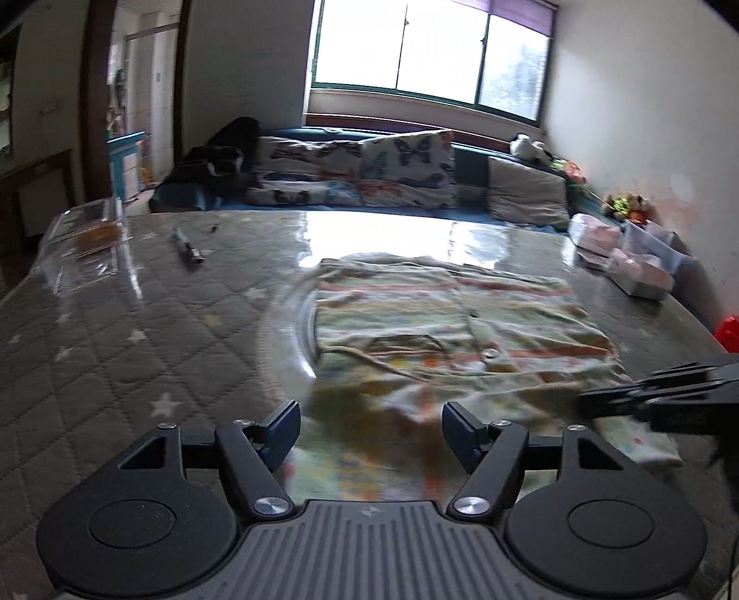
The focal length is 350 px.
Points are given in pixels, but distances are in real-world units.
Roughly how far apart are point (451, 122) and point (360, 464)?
2.87m

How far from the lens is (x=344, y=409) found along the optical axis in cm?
21.6

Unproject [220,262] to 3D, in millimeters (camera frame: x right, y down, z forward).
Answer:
(-192, -76, 396)

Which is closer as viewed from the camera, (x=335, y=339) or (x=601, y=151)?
(x=335, y=339)

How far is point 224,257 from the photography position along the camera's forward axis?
1.333 ft

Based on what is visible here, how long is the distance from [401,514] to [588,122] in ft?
9.76

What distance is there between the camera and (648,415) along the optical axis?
15.0 cm

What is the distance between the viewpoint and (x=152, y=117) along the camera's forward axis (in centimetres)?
288.9

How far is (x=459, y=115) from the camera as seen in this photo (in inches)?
93.41

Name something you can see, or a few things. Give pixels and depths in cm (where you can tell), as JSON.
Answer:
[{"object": "patterned garment", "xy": [444, 333], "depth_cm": 32.7}, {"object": "dark pen", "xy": [187, 245], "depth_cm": 41.1}, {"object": "clear plastic box", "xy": [88, 222]}]

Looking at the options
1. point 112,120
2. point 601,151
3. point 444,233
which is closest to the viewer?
point 444,233

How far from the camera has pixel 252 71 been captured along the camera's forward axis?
152.6 centimetres

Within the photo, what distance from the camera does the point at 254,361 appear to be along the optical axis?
267 millimetres

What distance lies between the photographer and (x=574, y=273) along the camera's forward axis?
0.51 m

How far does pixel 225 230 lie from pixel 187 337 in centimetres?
26.6

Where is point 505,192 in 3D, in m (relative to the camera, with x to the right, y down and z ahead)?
(0.835, -0.830, 1.946)

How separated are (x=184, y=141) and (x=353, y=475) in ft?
7.43

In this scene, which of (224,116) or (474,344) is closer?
(474,344)
